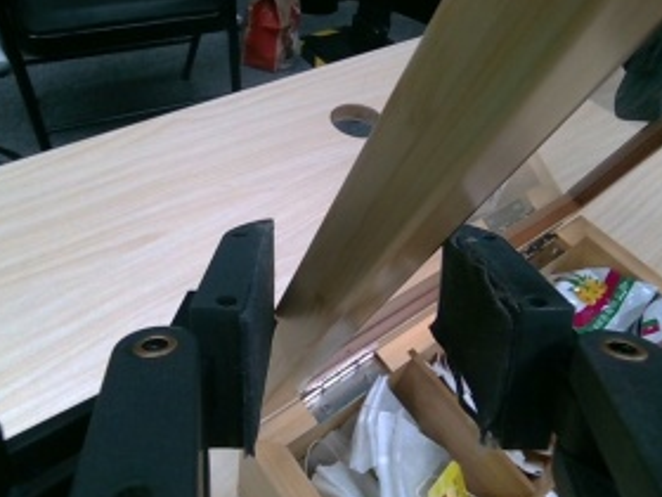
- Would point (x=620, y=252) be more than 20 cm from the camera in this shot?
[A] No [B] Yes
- B
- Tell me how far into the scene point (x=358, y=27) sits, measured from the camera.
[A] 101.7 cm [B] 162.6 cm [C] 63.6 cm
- B
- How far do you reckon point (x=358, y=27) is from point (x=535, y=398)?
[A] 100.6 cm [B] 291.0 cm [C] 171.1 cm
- C
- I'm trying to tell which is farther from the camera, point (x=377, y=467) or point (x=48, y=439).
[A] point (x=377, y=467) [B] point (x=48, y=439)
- A
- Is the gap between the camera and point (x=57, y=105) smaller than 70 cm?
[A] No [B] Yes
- A
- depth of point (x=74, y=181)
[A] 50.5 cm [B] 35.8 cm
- B
